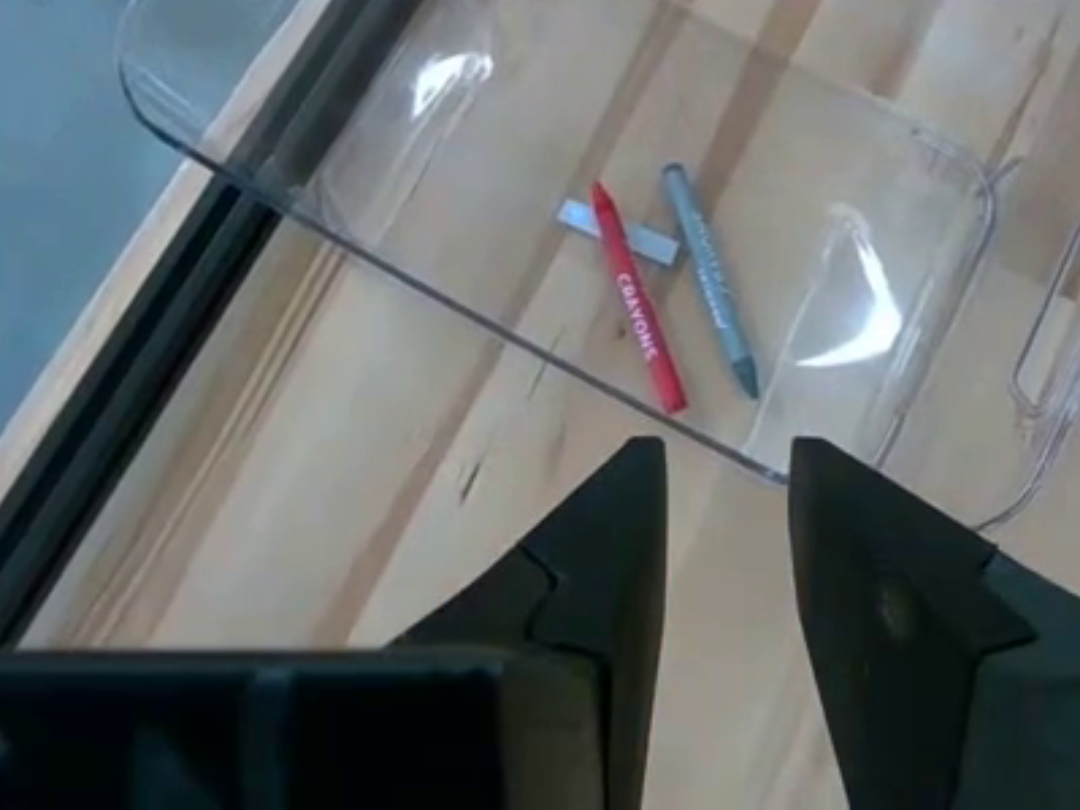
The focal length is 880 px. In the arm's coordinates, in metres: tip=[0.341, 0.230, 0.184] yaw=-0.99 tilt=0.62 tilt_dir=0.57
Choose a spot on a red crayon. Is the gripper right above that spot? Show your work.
Red crayon: pixel (634, 304)
Spot straight below the gripper: (691, 539)
Error right in the picture ≈ -0.019 m
Error up in the picture ≈ 0.081 m
Picture right, in the arm's axes = (cos(yaw), sin(yaw)) = (cos(-0.99), sin(-0.99)) = (0.549, -0.836)
Picture up, in the arm's axes = (-sin(yaw), cos(yaw)) = (0.836, 0.549)
Move = error right × picture right + error up × picture up = -0.019 × (0.549, -0.836) + 0.081 × (0.836, 0.549) = (0.057, 0.060) m
Goal = tip + move = (0.341, 0.230) + (0.057, 0.060) = (0.398, 0.290) m
Length of the move = √(0.057² + 0.060²) = 0.083 m
Lined up (within 0.02 m)? 0.083 ≥ 0.02, so no
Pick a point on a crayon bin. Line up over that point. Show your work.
Crayon bin: pixel (683, 218)
Spot straight below the gripper: (691, 539)
Error right in the picture ≈ -0.001 m
Error up in the picture ≈ 0.113 m
Picture right, in the arm's axes = (cos(yaw), sin(yaw)) = (cos(-0.99), sin(-0.99)) = (0.549, -0.836)
Picture up, in the arm's axes = (-sin(yaw), cos(yaw)) = (0.836, 0.549)
Move = error right × picture right + error up × picture up = -0.001 × (0.549, -0.836) + 0.113 × (0.836, 0.549) = (0.094, 0.063) m
Goal = tip + move = (0.341, 0.230) + (0.094, 0.063) = (0.435, 0.293) m
Length of the move = √(0.094² + 0.063²) = 0.113 m
Lined up before the move (within 0.02 m)? 0.113 ≥ 0.02, so no
